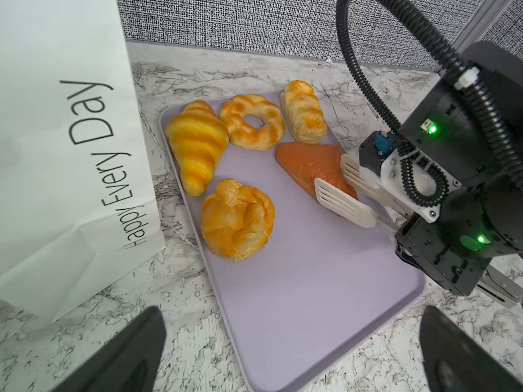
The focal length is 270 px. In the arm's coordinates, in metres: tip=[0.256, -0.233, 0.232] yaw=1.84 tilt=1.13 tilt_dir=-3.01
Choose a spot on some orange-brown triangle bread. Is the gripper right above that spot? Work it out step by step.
Orange-brown triangle bread: at (309, 166)
Where the gripper would land: (222, 364)
Gap right in the image ~ 0.090 m
Gap up in the image ~ 0.222 m
Image right, in the arm's axes = (cos(yaw), sin(yaw)) = (cos(1.84), sin(1.84)) = (-0.266, 0.964)
Image up, in the arm's axes = (-sin(yaw), cos(yaw)) = (-0.964, -0.266)
Move = gap right * image right + gap up * image up = 0.090 * (-0.266, 0.964) + 0.222 * (-0.964, -0.266) = (-0.238, 0.028) m
Goal = tip + move = (0.256, -0.233) + (-0.238, 0.028) = (0.018, -0.205) m
Distance to move = sqrt((-0.238)**2 + 0.028**2) = 0.240 m
Lined up (within 0.02 m)? 0.240 >= 0.02, so no
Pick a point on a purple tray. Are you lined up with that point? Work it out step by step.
Purple tray: at (309, 317)
Where the gripper would land: (222, 364)
Gap right in the image ~ 0.092 m
Gap up in the image ~ 0.042 m
Image right, in the arm's axes = (cos(yaw), sin(yaw)) = (cos(1.84), sin(1.84)) = (-0.266, 0.964)
Image up, in the arm's axes = (-sin(yaw), cos(yaw)) = (-0.964, -0.266)
Move = gap right * image right + gap up * image up = 0.092 * (-0.266, 0.964) + 0.042 * (-0.964, -0.266) = (-0.065, 0.078) m
Goal = tip + move = (0.256, -0.233) + (-0.065, 0.078) = (0.191, -0.155) m
Distance to move = sqrt((-0.065)**2 + 0.078**2) = 0.102 m
Lined up (within 0.02 m)? 0.102 >= 0.02, so no
